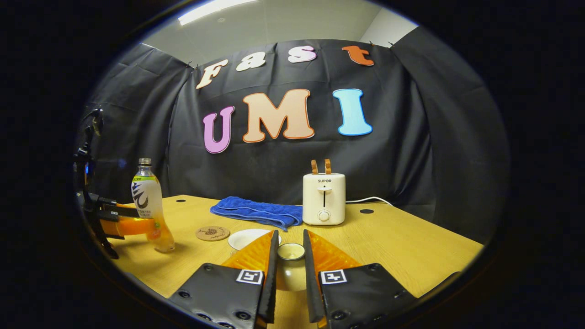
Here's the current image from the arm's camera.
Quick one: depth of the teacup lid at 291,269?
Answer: Roughly 9.5 cm.
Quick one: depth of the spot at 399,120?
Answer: Roughly 54.9 cm.
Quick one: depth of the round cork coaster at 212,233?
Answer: Roughly 32.2 cm.
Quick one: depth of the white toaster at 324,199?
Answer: Roughly 40.5 cm.
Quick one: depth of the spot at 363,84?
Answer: Roughly 64.8 cm.
